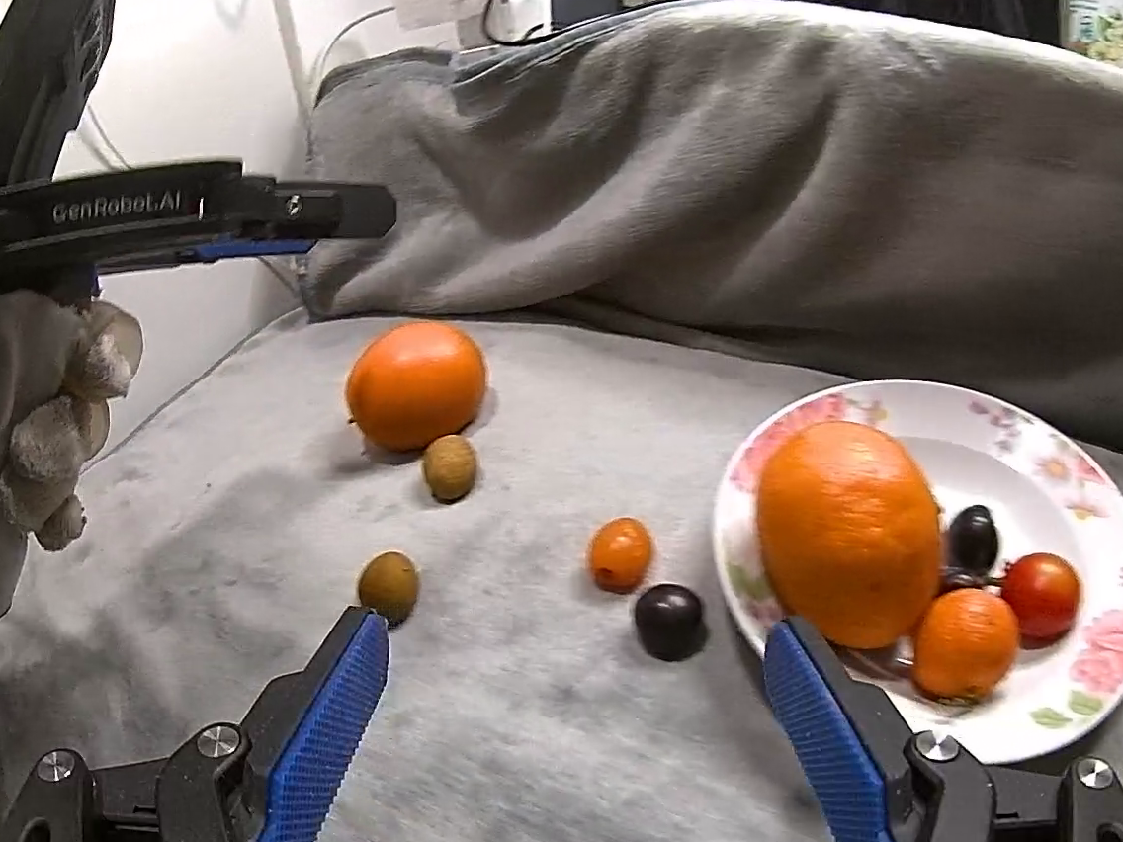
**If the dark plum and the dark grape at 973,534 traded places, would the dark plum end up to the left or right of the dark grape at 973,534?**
right

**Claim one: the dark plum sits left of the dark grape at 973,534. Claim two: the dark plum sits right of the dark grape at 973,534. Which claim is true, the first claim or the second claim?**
the first claim

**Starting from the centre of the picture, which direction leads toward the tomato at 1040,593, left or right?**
right

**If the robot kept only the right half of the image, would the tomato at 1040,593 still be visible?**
yes

